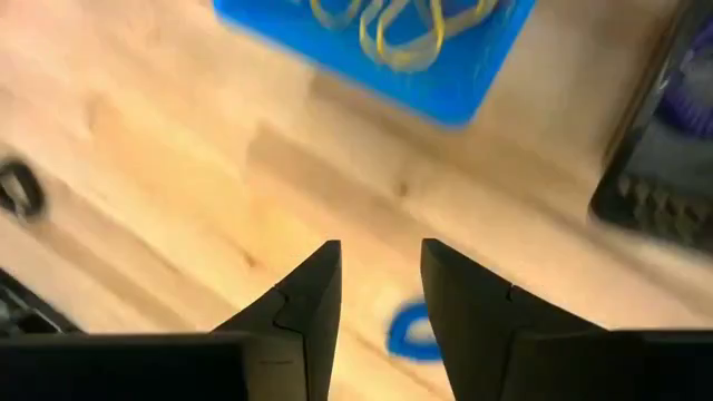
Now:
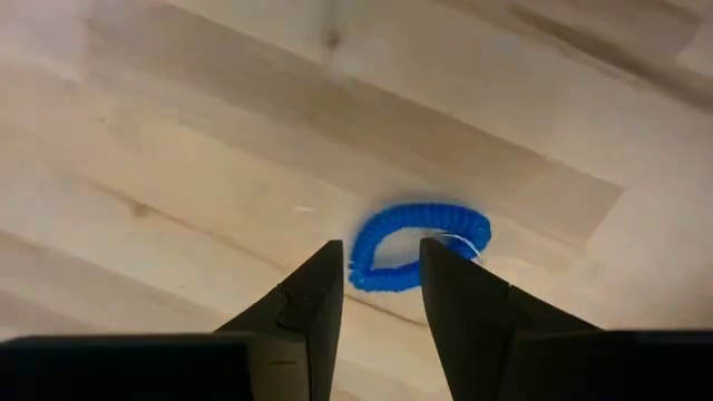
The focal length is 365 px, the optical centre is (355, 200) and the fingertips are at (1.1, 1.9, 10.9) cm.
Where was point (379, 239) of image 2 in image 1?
[410, 321]
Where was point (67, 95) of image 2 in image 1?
[227, 184]
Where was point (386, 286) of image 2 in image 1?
[412, 354]
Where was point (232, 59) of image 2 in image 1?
[335, 186]
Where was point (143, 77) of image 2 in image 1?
[276, 184]
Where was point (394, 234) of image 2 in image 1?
[420, 319]
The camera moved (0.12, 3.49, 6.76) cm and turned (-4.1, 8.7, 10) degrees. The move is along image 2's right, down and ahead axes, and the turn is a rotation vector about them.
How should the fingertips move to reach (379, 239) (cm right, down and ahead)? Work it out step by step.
Match in image 1: (410, 321)
Lens distortion: small
Without the rotation = (410, 321) rotated by (4.1, -8.7, -10) degrees = (371, 285)
Disparity in y = 285 - 239 = 46 px
Pixels from centre = 285 - 200 = 85 px
Depth = (focal length * move down - pixels from centre * move ahead) / disparity = (365 * 3.49 - 85 * 6.76) / 46 = (1273.85 - 574.6) / 46 = 699.25 / 46 = 15.2 cm
Right of the camera = (x - centre x) * depth / focal length = (379 - 355) * 15.2 / 365 = 1.0 cm
Down from the camera = (y - centre y) * depth / focal length = (239 - 200) * 15.2 / 365 = 1.6 cm
From the fingertips = (right, down, depth) - fingertips = (1.0, 1.6, 15.2) - (1.1, 1.9, 10.9) = (-0.1, -0.3, 4.3) cm
Between the fingers? no
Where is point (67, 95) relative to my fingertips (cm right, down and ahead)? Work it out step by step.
Match in image 1: (227, 184)
Lens distortion: small
Without the rotation = (227, 184) rotated by (4.1, -8.7, -10) degrees = (157, 185)
Disparity in x = 157 - 67 = 90 px
Pixels from centre = 157 - 355 = -198 px
Depth = (focal length * move right - pixels from centre * move ahead) / disparity = (365 * 0.12 - (-198) * 6.76) / 90 = (43.8 - (-1338.48)) / 90 = 1382.28 / 90 = 15.4 cm
Right of the camera ~ -12.4 cm
Down from the camera ~ -4.5 cm
From the fingertips = (right, down, depth) - fingertips = (-12.4, -4.5, 15.4) - (1.1, 1.9, 10.9) = (-13.5, -6.4, 4.5) cm
Between the fingers? no
